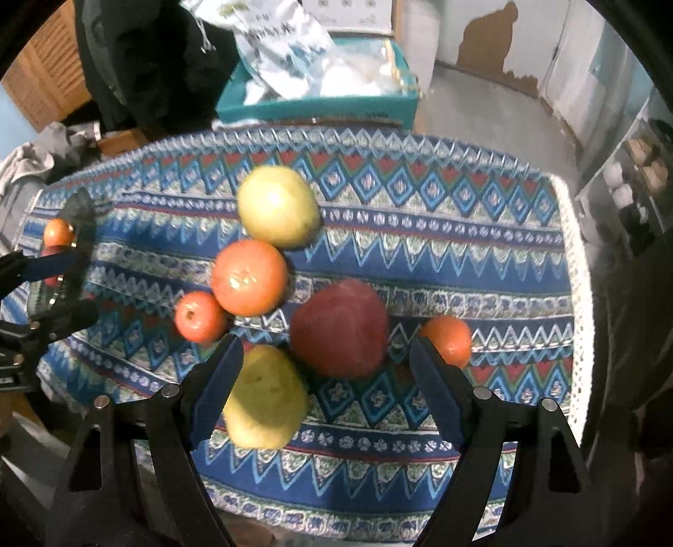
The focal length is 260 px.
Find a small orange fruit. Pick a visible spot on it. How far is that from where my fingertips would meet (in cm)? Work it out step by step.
Where the fingertips would meet: pixel (327, 343), depth ≈ 12.9 cm
Small orange fruit: pixel (248, 282), depth ≈ 18.8 cm
Forward = object depth − fingertip depth = 18.8 − 12.9 = 5.9 cm
Right of the fingertips ≈ -5.8 cm
Down from the fingertips ≈ -2.9 cm
Distance = √(forward² + right² + down²) = √(5.9² + (-5.8)² + (-2.9)²) = 8.8 cm
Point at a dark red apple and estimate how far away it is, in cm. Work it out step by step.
Pixel: (340, 329)
Edges: (310, 366), (379, 296)
Size in the image = √((379 − 310)² + (366 − 296)²) = 98 px
Real size ≈ 6.5 cm
Depth = focal length × real size / size in the image = 260 × 6.5 / 98 = 17.2 cm
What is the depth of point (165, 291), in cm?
23.7
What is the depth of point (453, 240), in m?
0.235
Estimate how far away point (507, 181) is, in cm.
23.1
